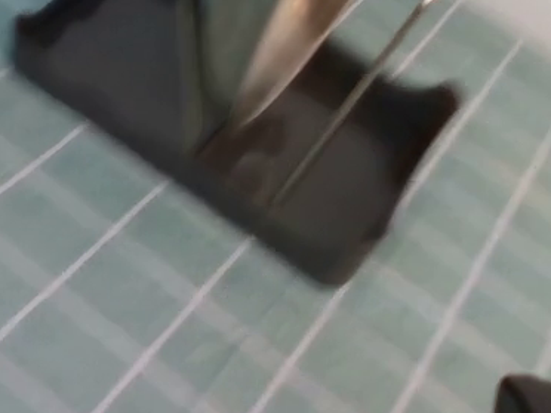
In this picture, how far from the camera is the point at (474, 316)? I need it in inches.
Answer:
16.5
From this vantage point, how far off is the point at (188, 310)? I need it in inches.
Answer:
14.2
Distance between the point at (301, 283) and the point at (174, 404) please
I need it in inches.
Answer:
3.4
